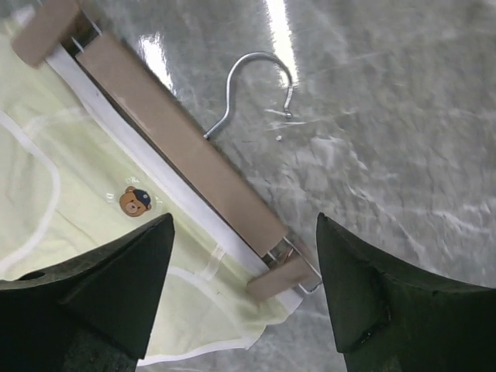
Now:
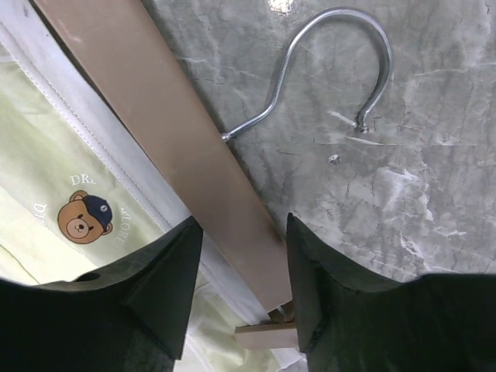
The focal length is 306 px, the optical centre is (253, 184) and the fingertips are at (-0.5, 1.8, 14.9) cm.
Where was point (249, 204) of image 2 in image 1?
[234, 181]
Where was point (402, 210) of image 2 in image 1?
[341, 165]
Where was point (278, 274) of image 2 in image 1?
[267, 228]
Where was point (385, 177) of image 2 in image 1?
[318, 143]
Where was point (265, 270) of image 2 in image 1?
[256, 226]
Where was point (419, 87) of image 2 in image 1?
[316, 82]
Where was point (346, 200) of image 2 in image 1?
[297, 166]
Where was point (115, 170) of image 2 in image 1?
[150, 171]
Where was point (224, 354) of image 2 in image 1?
[242, 306]
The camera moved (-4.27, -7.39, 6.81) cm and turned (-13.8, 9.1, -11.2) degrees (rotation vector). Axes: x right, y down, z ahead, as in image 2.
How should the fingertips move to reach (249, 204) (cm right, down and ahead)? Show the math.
In image 1: (234, 181)
Lens distortion: small
Corrected for the turn = (234, 181) rotated by (13.8, -9.1, 11.2) degrees = (191, 96)
Shift in y = 96 - 204 = -108 px
Pixels from centre = 96 - 184 = -88 px
Depth = (focal length * move down - pixels from centre * move ahead) / shift = (306 * (-7.39) - (-88) * 6.81) / (-108) = (-2261.34 - (-599.28)) / (-108) = -1662.06 / (-108) = 15.4 cm
Right of the camera = (x - centre x) * depth / focal length = (249 - 253) * 15.4 / 306 = -0.2 cm
Down from the camera = (y - centre y) * depth / focal length = (204 - 184) * 15.4 / 306 = 1.0 cm
From the fingertips = (right, down, depth) - fingertips = (-0.2, 1.0, 15.4) - (-0.5, 1.8, 14.9) = (0.3, -0.8, 0.5) cm
Is that point where the fingertips would close? maybe
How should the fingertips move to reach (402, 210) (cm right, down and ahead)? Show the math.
In image 1: (341, 165)
Lens distortion: small
Corrected for the turn = (341, 165) rotated by (13.8, -9.1, 11.2) degrees = (302, 104)
Shift in y = 104 - 210 = -106 px
Pixels from centre = 104 - 184 = -80 px
Depth = (focal length * move down - pixels from centre * move ahead) / shift = (306 * (-7.39) - (-80) * 6.81) / (-106) = (-2261.34 - (-544.8)) / (-106) = -1716.54 / (-106) = 16.2 cm
Right of the camera = (x - centre x) * depth / focal length = (402 - 253) * 16.2 / 306 = 7.9 cm
Down from the camera = (y - centre y) * depth / focal length = (210 - 184) * 16.2 / 306 = 1.4 cm
From the fingertips = (right, down, depth) - fingertips = (7.9, 1.4, 16.2) - (-0.5, 1.8, 14.9) = (8.4, -0.4, 1.3) cm
Is that point where the fingertips would close? no
